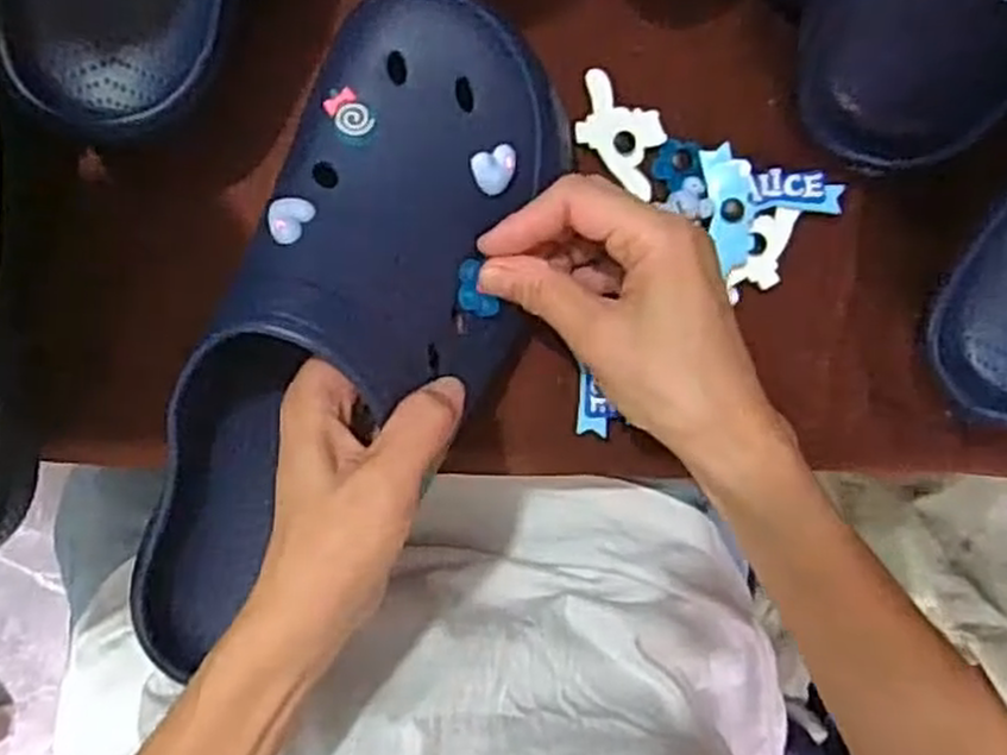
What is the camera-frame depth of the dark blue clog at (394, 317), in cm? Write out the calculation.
Edges: (487, 8), (178, 682)
Physical size across the line of sight ≈ 29.5 cm
Size in the image = √((487 − 178)² + (682 − 8)²) = 741 px
Focal length ≈ 920 px
Distance = focal length × physical size ÷ size in the image = 920 × 29.5 ÷ 741 = 36.6 cm
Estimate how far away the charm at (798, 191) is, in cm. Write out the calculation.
Edges: (751, 187), (844, 194)
Physical size across the line of sight ≈ 4.3 cm
Size in the image = √((844 − 751)² + (194 − 187)²) = 93 px
Distance = focal length × physical size ÷ size in the image = 920 × 4.3 ÷ 93 = 42.5 cm
